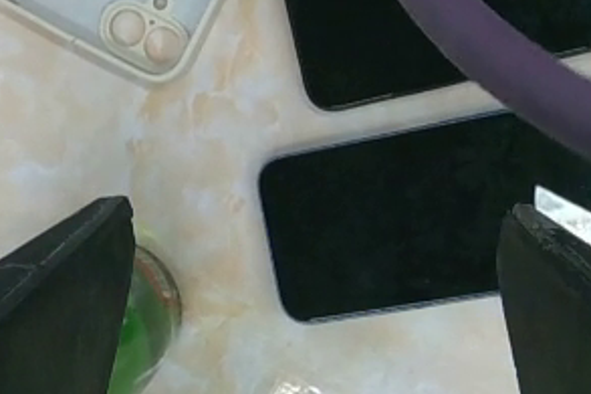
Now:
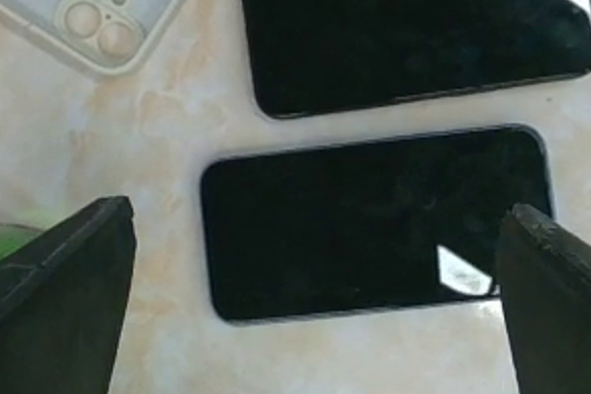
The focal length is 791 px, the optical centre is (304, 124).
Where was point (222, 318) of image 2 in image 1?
[293, 316]
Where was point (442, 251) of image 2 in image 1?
hidden
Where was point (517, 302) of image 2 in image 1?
on the gripper
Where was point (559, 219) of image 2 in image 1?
out of view
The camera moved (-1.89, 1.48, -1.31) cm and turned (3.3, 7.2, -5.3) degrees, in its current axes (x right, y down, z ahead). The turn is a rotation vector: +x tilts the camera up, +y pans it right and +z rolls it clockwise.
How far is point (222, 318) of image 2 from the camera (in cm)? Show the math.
Match in image 1: (293, 316)
Lens distortion: small
With the camera's turn undone = (293, 316) rotated by (-3.3, -7.2, 5.3) degrees = (172, 361)
Shift in x = 172 - 222 = -50 px
Pixels from centre = 172 - 304 = -132 px
Depth = (focal length * move right - pixels from centre * move ahead) / shift = (791 * (-1.89) - (-132) * (-1.31)) / (-50) = (-1494.99 - 172.92) / (-50) = -1667.91 / (-50) = 33.4 cm
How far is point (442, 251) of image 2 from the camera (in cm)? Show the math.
Match in image 1: hidden, so can't triangulate
Estimated depth: about 32.7 cm
